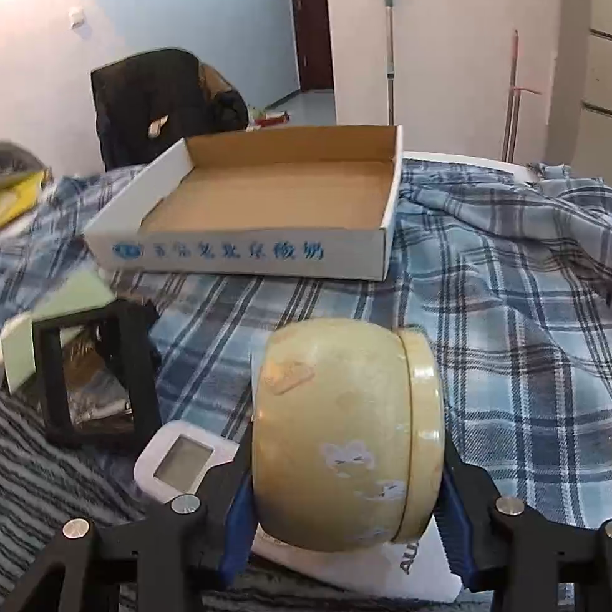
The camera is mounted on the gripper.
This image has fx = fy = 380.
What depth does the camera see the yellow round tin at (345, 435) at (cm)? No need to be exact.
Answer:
8 centimetres
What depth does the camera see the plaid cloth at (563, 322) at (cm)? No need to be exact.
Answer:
22 centimetres
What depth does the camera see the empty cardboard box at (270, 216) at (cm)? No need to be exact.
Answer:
30 centimetres
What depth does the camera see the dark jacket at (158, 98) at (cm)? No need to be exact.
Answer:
115 centimetres
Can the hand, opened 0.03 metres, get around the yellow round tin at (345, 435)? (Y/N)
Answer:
N
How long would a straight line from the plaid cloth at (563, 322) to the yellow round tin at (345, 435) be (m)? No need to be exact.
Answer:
0.20 metres
